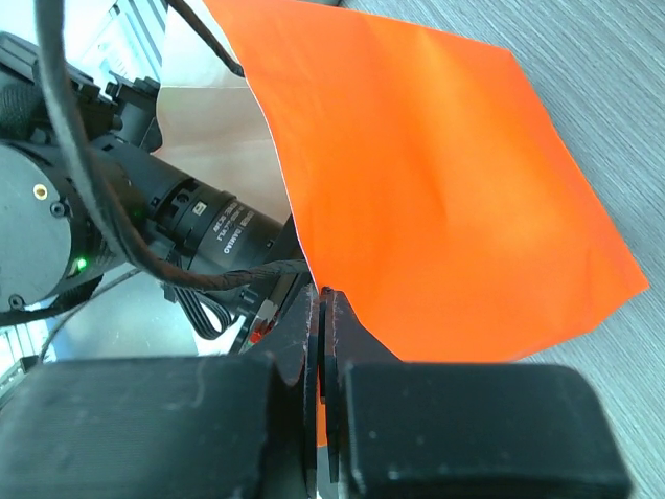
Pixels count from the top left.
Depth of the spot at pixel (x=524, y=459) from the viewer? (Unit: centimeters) 3.0
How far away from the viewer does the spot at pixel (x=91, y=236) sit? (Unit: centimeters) 14.0
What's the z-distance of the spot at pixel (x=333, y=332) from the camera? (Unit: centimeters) 9.9
